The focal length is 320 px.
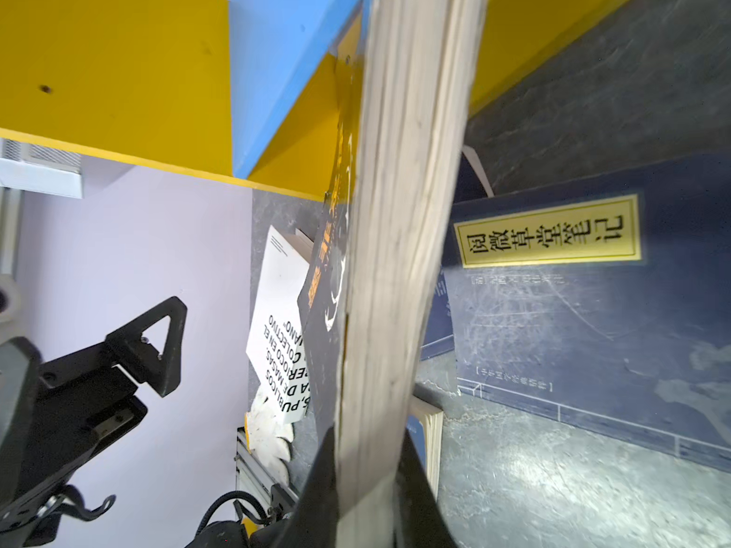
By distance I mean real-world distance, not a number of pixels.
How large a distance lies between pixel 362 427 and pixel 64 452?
235 millimetres

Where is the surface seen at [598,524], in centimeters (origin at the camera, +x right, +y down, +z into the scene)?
(13.1, 13.2, 18.2)

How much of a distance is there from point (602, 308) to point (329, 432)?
0.16 metres

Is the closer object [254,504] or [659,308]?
[659,308]

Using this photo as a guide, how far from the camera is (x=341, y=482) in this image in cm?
7.0

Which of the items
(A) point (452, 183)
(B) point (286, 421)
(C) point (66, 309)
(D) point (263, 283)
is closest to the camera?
(A) point (452, 183)

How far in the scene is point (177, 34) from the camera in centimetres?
29.0

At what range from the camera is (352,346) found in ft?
0.20

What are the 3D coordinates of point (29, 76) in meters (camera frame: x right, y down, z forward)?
(-0.237, -0.130, 0.218)

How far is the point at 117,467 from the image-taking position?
58.7 cm

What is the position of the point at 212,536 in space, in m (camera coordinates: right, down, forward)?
(-0.187, 0.297, 0.391)

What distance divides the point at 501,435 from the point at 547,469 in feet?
0.10

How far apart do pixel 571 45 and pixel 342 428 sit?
25.1 cm

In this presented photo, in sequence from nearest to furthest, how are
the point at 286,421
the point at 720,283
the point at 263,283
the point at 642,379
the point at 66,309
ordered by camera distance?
the point at 720,283
the point at 642,379
the point at 286,421
the point at 263,283
the point at 66,309

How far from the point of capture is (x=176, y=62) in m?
0.28

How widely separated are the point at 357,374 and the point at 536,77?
0.24 m

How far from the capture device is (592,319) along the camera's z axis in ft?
0.57

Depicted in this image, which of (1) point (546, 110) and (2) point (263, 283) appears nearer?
(1) point (546, 110)

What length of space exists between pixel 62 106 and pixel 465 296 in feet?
1.04

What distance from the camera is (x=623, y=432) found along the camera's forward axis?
0.546 ft

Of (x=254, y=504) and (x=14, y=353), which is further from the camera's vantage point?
(x=254, y=504)

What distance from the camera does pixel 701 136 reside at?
153 mm

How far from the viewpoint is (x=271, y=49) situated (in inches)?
8.62
